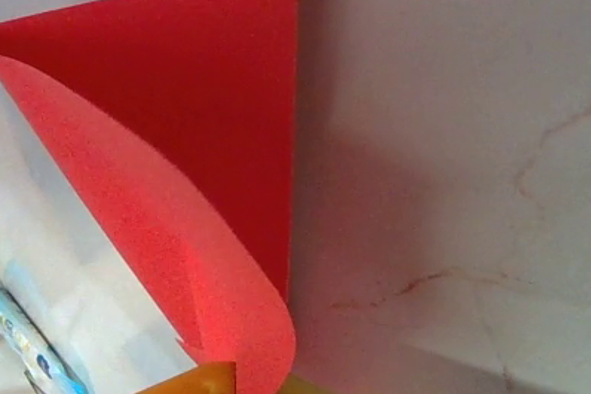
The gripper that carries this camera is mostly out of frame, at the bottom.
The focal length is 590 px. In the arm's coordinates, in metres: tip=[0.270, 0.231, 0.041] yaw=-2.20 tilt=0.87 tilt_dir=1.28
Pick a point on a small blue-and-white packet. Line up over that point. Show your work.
Small blue-and-white packet: pixel (31, 347)
Going straight down, the gripper lands at: (361, 289)
Offset right in the image: about -0.256 m
Offset up in the image: about -0.305 m
Image right, in the arm's axes = (cos(yaw), sin(yaw)) = (cos(-2.20), sin(-2.20)) = (-0.589, -0.808)
Image up, in the arm's axes = (-sin(yaw), cos(yaw)) = (0.808, -0.589)
Move = offset right * image right + offset up * image up = -0.256 * (-0.589, -0.808) + (-0.305) * (0.808, -0.589) = (-0.096, 0.386) m
Goal = tip + move = (0.270, 0.231) + (-0.096, 0.386) = (0.174, 0.617) m
Distance to move = sqrt((-0.096)^2 + 0.386^2) = 0.398 m
Lined up to begin with (within 0.02 m)? 0.398 >= 0.02, so no
